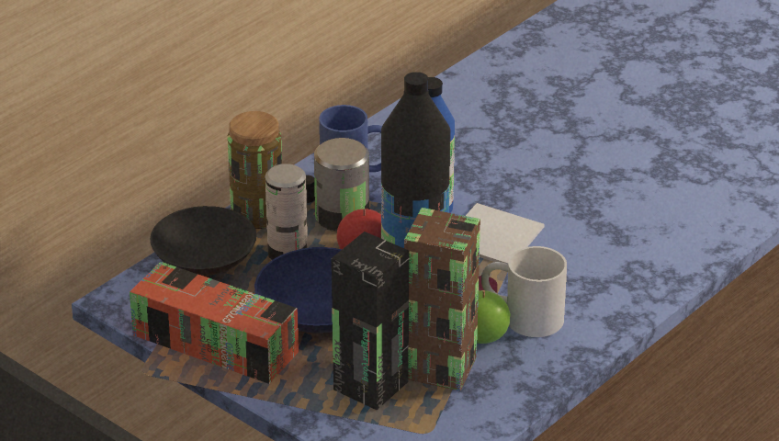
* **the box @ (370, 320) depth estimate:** 2.85 meters
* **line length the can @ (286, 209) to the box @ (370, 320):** 0.31 meters
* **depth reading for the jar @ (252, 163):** 3.17 meters
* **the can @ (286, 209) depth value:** 3.11 meters
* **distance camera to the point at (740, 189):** 3.31 meters
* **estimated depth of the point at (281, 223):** 3.12 meters
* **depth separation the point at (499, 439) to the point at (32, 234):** 0.55 meters
